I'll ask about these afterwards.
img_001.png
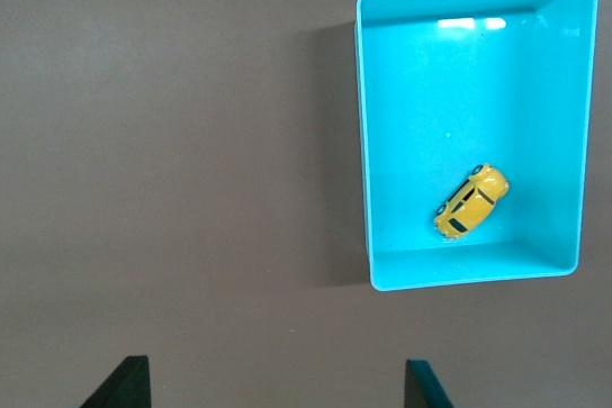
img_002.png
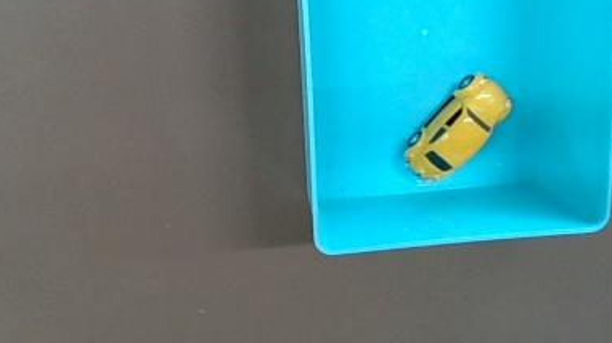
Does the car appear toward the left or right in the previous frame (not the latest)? Right
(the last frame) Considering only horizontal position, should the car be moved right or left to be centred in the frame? Left
